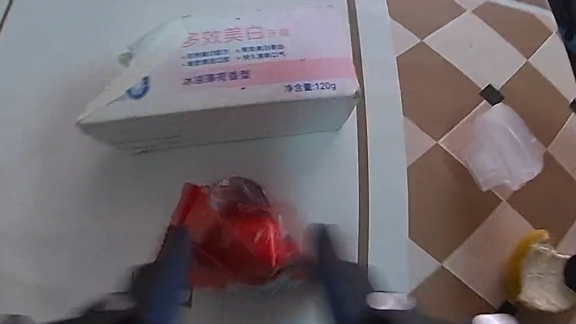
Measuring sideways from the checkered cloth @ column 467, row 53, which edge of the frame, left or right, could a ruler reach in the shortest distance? Right
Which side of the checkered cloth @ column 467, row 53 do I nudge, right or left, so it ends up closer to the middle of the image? Right
